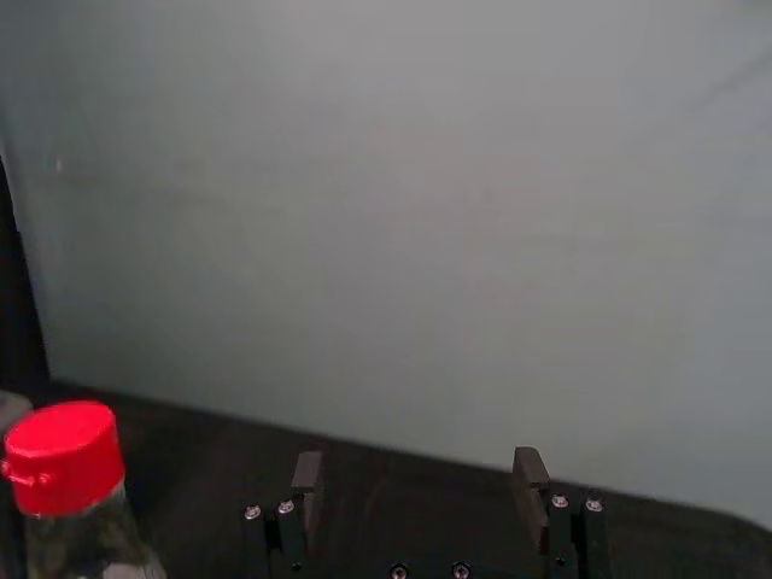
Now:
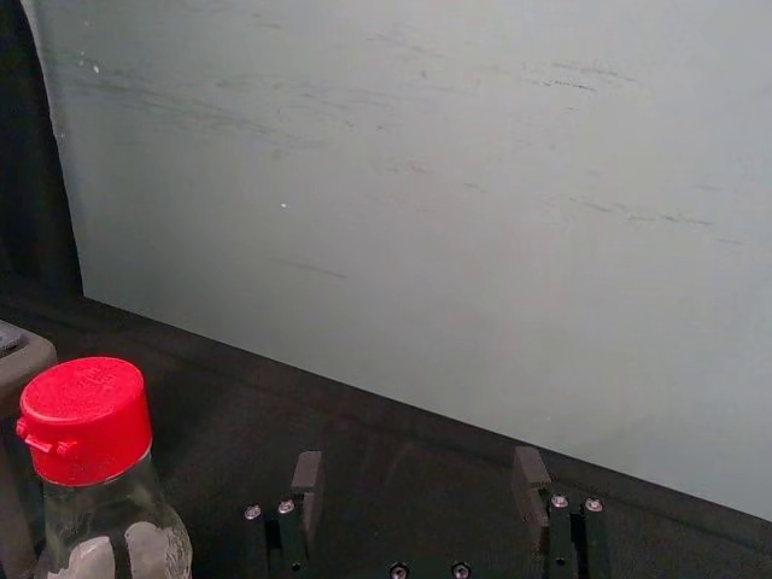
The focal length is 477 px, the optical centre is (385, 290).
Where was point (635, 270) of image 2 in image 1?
[585, 293]
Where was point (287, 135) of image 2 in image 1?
[246, 205]
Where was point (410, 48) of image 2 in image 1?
[352, 116]
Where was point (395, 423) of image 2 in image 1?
[371, 463]
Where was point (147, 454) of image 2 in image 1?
[121, 488]
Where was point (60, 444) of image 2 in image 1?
[40, 475]
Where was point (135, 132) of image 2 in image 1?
[99, 216]
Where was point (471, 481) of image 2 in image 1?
[448, 509]
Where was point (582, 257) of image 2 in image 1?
[534, 287]
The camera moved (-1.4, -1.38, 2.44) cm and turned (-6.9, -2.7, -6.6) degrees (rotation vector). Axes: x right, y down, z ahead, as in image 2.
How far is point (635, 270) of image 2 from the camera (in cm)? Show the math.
Match in image 1: (585, 293)
Lens distortion: small
With the camera's turn undone = (585, 293) rotated by (6.9, 2.7, 6.6) degrees = (614, 260)
Disparity in x = 614 - 635 = -21 px
Pixels from centre = 614 - 385 = 229 px
Depth = (focal length * move right - pixels from centre * move ahead) / disparity = (477 * (-1.4) - 229 * 2.44) / (-21) = (-667.8 - 558.76) / (-21) = -1226.56 / (-21) = 58.4 cm
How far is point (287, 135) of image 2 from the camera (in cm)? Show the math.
Match in image 1: (246, 205)
Lens distortion: small
With the camera's turn undone = (246, 205) rotated by (6.9, 2.7, 6.6) degrees = (280, 131)
Disparity in x = 280 - 287 = -7 px, too small to triangulate
Estimated depth ≈ 64.7 cm
